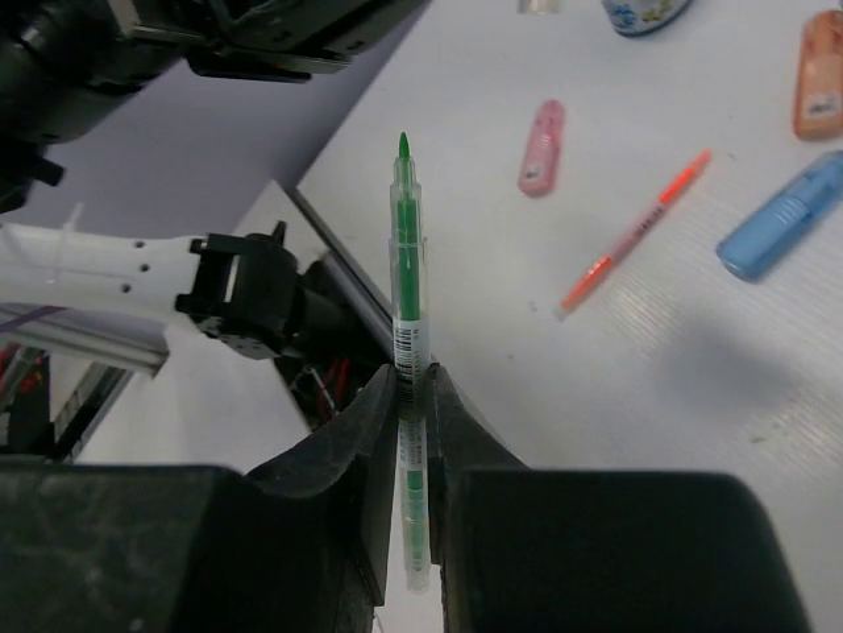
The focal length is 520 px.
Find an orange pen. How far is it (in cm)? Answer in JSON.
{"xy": [627, 243], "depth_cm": 34.7}
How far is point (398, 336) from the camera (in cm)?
13.4
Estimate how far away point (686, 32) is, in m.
0.377
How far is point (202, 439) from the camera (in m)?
0.585
